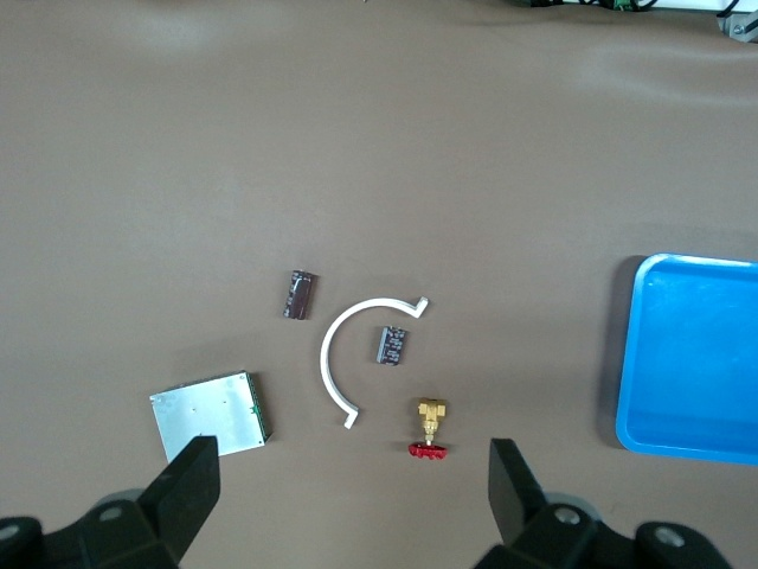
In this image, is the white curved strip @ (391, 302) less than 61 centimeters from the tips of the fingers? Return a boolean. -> True
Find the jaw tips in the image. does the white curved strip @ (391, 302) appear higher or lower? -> Higher
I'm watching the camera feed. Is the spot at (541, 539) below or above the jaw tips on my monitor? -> Below
